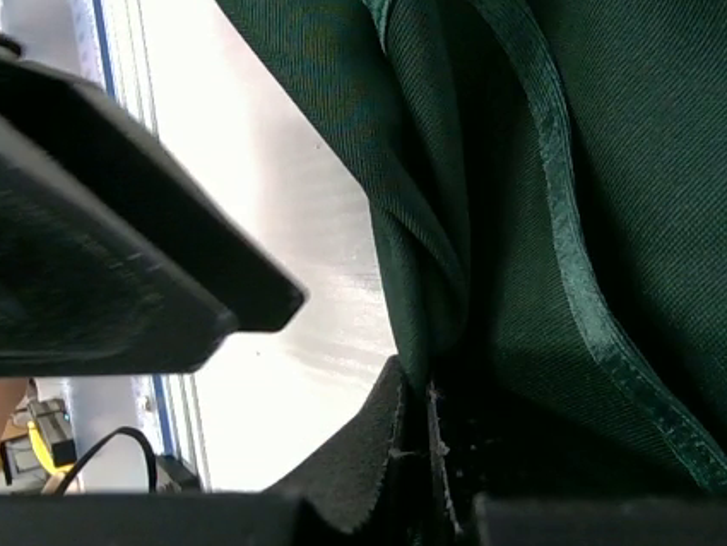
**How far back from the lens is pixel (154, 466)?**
Approx. 15.4 inches.

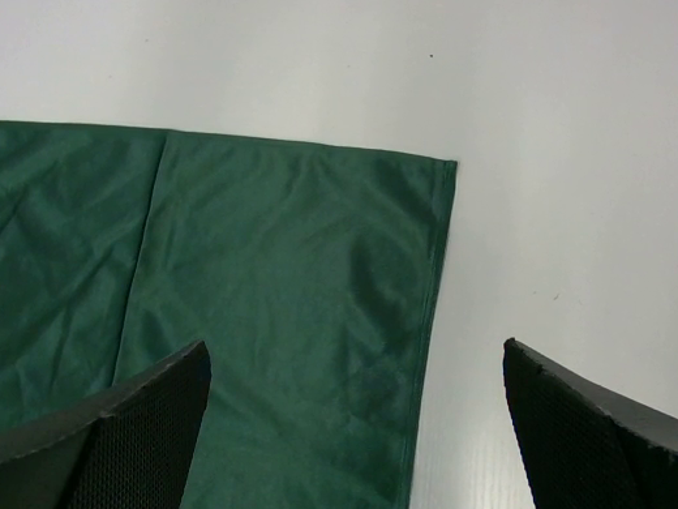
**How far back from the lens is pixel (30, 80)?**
Approx. 19.6 inches.

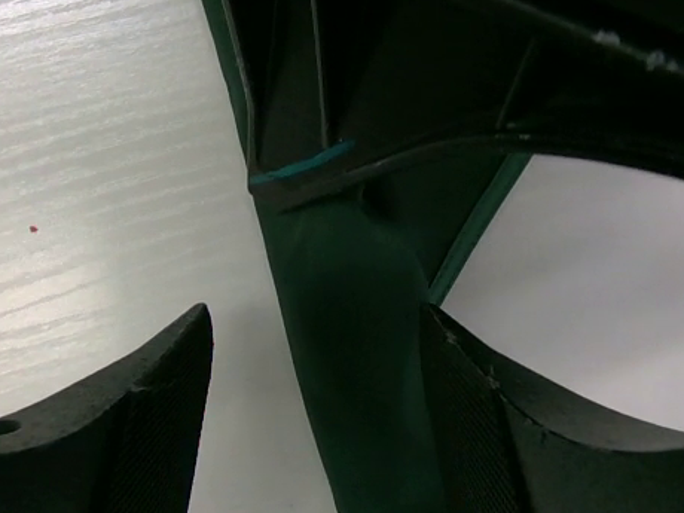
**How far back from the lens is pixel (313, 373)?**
Approx. 7.0 inches.

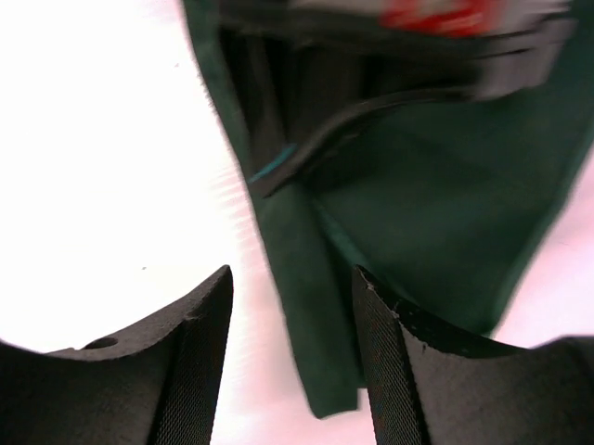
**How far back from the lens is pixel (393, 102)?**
Approx. 3.9 inches.

